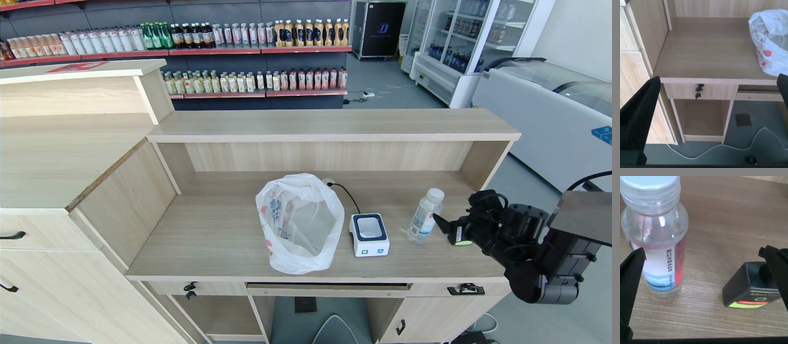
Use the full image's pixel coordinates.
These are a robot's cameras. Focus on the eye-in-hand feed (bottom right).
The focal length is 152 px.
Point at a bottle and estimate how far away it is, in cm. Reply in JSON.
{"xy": [655, 246], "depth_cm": 11.6}
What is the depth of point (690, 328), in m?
0.233
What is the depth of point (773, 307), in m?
0.263
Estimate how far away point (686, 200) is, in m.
0.362
